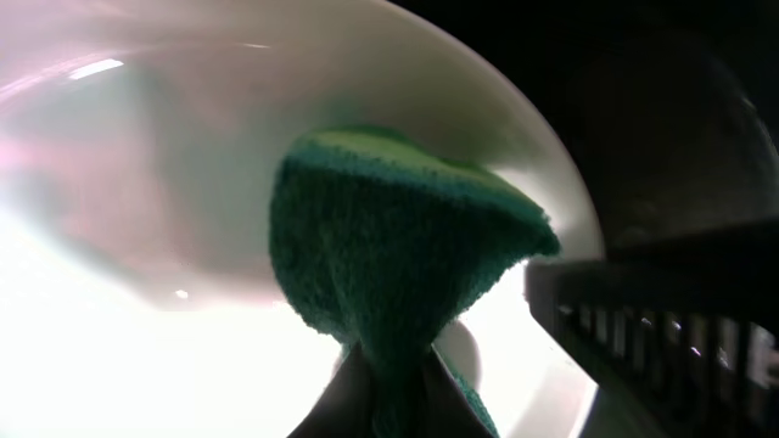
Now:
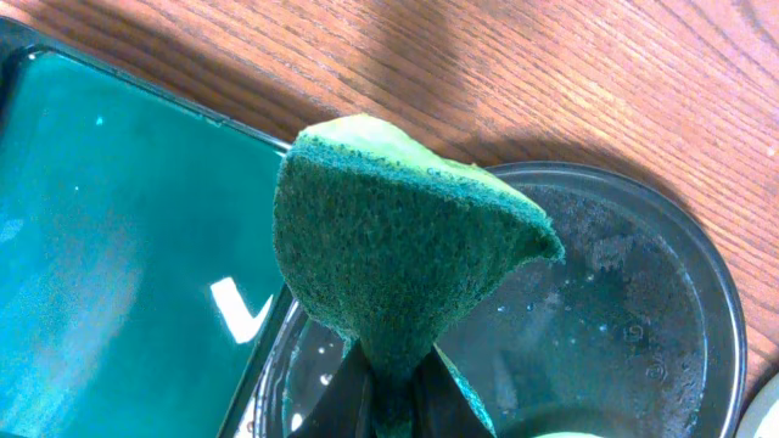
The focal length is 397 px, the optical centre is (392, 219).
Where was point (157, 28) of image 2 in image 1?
out of view
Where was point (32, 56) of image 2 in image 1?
out of view
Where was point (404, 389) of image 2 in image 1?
on the gripper
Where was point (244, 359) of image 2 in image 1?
out of view
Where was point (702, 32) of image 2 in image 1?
out of view
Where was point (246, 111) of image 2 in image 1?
out of view
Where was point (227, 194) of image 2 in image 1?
out of view
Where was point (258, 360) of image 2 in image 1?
out of view
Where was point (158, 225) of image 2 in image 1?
out of view
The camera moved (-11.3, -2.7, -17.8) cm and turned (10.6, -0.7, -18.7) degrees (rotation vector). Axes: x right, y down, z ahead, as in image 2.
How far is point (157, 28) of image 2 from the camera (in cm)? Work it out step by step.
In image 1: out of view, so can't triangulate
Depth ~ 21.8 cm
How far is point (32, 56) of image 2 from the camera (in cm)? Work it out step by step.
In image 1: out of view, so can't triangulate
Depth ~ 20.8 cm
